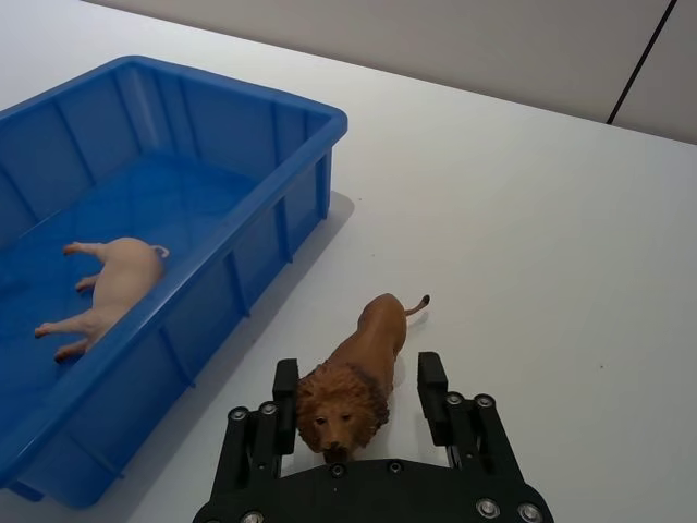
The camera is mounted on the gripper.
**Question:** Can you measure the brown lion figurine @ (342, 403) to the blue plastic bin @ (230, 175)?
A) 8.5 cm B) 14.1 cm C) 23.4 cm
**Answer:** C

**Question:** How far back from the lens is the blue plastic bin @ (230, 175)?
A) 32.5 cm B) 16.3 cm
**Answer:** A

